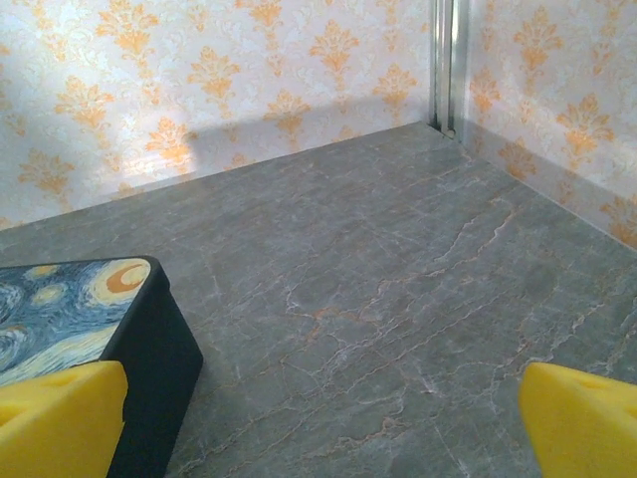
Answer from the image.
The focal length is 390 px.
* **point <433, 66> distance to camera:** 491 mm
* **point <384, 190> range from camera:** 363 mm
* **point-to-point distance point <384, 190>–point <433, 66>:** 230 mm
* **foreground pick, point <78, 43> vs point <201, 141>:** Point <78, 43>
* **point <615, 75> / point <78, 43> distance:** 487 mm
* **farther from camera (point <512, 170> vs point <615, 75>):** Point <512, 170>
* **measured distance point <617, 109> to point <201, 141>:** 414 mm
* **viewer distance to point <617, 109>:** 307 mm
